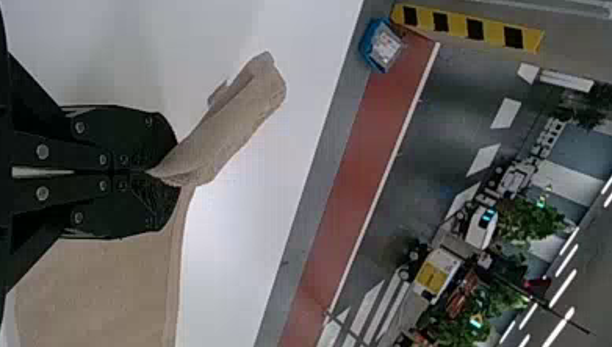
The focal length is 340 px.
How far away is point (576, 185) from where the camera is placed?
36.093ft

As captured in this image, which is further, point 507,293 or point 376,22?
point 507,293

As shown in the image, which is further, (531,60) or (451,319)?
(451,319)

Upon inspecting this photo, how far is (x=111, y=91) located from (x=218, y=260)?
30.1cm

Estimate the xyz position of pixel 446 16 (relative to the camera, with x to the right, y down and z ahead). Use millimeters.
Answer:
(757, -847, 1830)

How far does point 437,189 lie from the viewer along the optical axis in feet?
16.20

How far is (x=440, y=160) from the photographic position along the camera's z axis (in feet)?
14.41

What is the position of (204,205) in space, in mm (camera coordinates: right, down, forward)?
(-132, 42, 435)

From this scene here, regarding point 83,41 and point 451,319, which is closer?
point 83,41

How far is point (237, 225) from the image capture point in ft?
1.65

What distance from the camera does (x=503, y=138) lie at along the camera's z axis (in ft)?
23.53

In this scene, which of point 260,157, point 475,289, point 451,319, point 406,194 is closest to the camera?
point 260,157

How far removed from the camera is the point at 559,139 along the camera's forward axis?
11.41 m

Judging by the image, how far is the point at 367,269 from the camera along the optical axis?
412.0cm

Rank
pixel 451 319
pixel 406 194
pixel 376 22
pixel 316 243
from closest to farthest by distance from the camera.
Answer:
pixel 376 22 → pixel 316 243 → pixel 406 194 → pixel 451 319

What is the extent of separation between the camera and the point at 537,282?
560.3cm

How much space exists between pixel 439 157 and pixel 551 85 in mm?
7292

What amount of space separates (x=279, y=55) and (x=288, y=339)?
3594mm

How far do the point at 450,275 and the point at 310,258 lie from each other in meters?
2.85

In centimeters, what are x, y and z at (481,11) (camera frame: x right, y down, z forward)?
(88.1, -81.6, 171.5)

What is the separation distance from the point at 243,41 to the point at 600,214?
1213.9cm

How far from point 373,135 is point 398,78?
1.543 feet

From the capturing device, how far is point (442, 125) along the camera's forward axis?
3.81 metres
